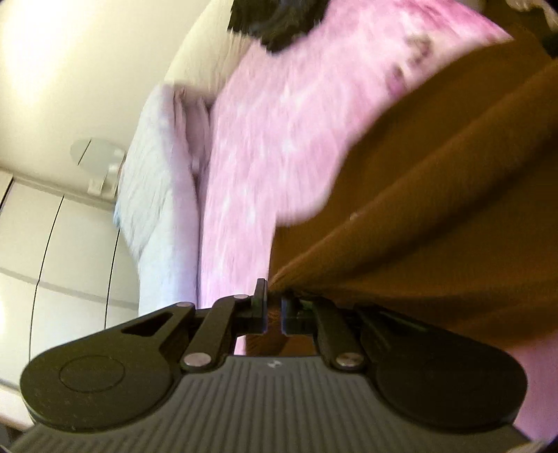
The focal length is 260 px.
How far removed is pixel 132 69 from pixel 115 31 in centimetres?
21.0

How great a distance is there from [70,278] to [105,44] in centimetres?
135.4

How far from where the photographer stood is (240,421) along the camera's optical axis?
0.043m

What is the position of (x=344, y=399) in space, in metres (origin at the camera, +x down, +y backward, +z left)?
(0.041, -0.049, -0.016)

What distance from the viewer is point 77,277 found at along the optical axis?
1285 mm

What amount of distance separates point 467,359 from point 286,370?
52mm

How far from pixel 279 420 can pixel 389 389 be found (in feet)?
0.090

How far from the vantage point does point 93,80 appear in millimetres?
859

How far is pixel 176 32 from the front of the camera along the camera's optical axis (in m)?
0.774

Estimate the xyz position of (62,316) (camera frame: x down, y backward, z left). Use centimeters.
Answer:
(56.4, -111.1, 128.5)

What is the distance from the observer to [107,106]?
99.8 centimetres

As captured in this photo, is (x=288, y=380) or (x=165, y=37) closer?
(x=288, y=380)

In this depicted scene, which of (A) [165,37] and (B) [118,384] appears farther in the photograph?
(A) [165,37]

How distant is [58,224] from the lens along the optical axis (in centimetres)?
133.1

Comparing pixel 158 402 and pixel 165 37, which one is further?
pixel 165 37

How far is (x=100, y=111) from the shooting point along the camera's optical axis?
3.313 ft

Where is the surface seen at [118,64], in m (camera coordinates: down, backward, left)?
(-0.700, -0.832, 0.690)

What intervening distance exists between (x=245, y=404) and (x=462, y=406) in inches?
1.93

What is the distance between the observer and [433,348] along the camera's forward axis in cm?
6.0

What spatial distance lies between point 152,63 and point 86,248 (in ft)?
4.078

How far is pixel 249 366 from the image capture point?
0.062 m
